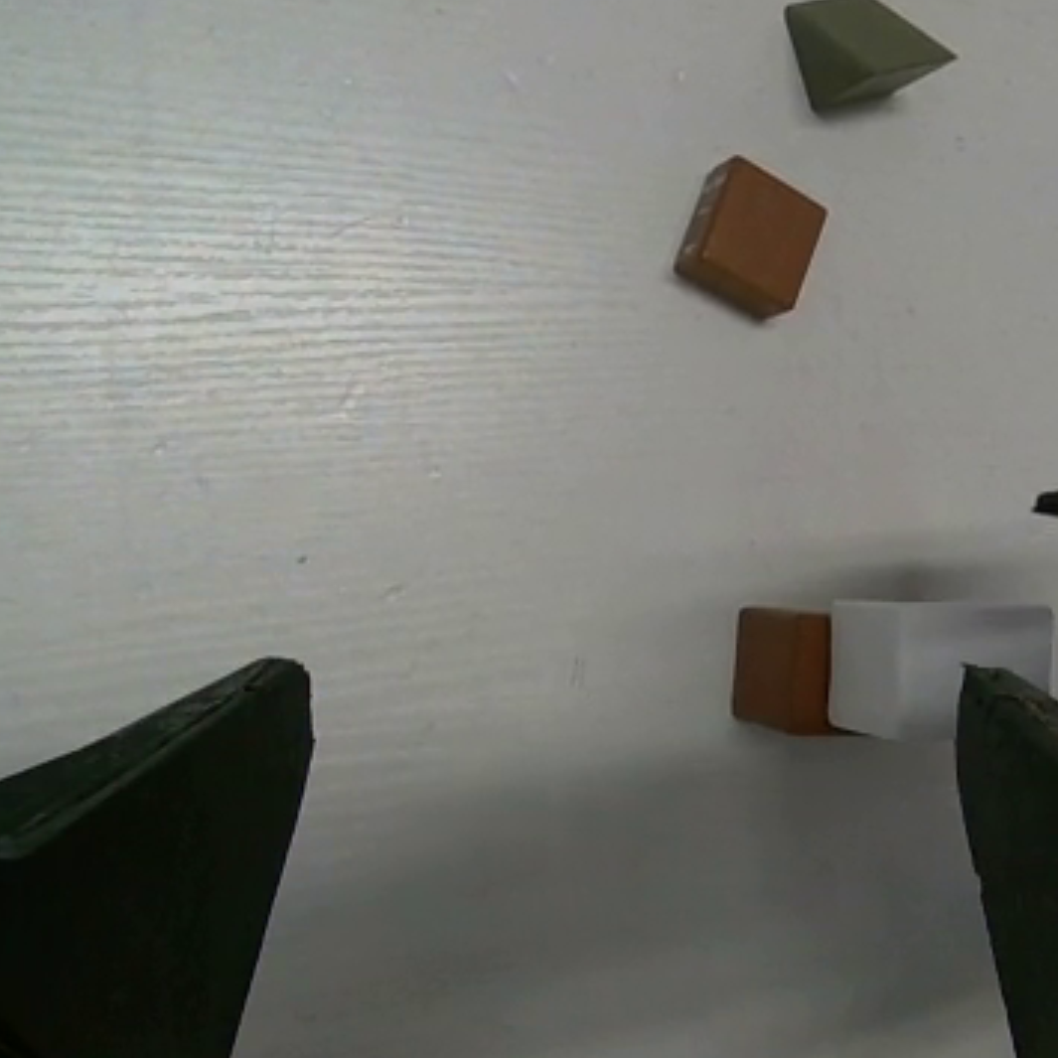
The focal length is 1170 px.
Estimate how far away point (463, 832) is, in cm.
27.7
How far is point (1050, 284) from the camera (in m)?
0.352
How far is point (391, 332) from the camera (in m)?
0.269
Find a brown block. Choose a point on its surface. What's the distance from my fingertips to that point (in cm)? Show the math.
Where the fingertips would meet: at (626, 692), depth ≈ 14.9 cm
Brown block: at (755, 233), depth ≈ 29.3 cm
Forward = object depth - fingertip depth = 29.3 - 14.9 = 14.4 cm
Right of the fingertips ≈ 2.7 cm
Down from the fingertips ≈ -9.8 cm
Straight-line distance = sqrt(forward^2 + right^2 + down^2) = sqrt(14.4^2 + 2.7^2 + (-9.8)^2) = 17.6 cm
